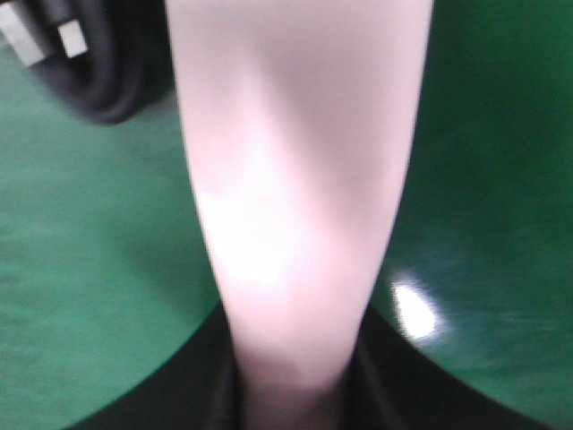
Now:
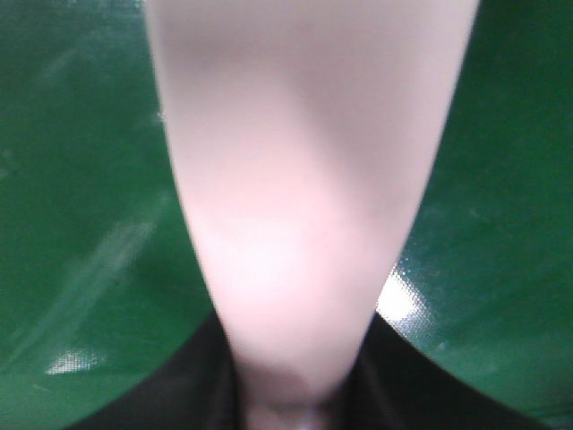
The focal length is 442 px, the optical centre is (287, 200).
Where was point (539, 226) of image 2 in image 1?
out of view
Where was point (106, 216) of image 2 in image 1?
[418, 257]
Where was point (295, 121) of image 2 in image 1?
out of view
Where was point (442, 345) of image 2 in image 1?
out of view
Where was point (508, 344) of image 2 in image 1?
out of view
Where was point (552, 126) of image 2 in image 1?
out of view
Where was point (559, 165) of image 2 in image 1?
out of view
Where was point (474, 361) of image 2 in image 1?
out of view
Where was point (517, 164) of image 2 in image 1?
out of view
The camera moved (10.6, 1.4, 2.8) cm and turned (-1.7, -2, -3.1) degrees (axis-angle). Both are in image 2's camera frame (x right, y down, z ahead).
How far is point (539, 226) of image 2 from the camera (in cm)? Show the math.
Same point in image 1: out of view, so can't triangulate
Estimated depth ≈ 13.0 cm
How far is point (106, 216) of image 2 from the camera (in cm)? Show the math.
Same point in image 1: (418, 257)
Lens distortion: small
Corrected for the turn = (418, 257) rotated by (1.7, 2, 3.1) degrees = (431, 252)
Parallax in x = 431 - 106 = 325 px
Pixels from centre = 431 - 287 = 144 px
Depth = (focal length · move right - pixels from centre · move ahead) / parallax = (442 · 10.6 - 144 · 2.8) / 325 = (4685.2 - 403.2) / 325 = 4282 / 325 = 13.2 cm
